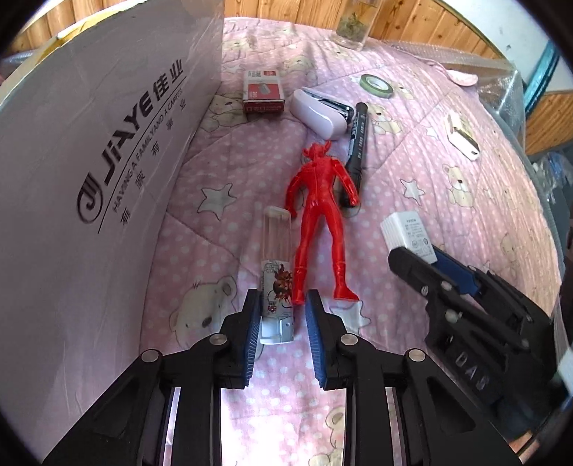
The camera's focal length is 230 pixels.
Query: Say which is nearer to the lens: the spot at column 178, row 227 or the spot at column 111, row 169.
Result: the spot at column 111, row 169
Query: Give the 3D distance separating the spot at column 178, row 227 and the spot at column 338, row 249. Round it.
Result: 4 in
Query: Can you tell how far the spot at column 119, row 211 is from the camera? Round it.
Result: 3 in
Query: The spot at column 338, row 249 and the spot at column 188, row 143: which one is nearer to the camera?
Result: the spot at column 338, row 249
